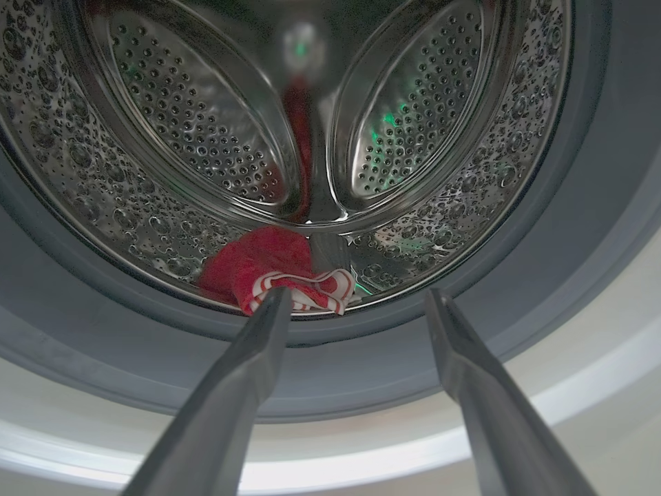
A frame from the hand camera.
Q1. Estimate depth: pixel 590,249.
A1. About 12.5 centimeters.

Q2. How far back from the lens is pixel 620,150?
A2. About 10.5 centimeters.

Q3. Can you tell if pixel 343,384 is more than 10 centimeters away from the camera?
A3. Yep.

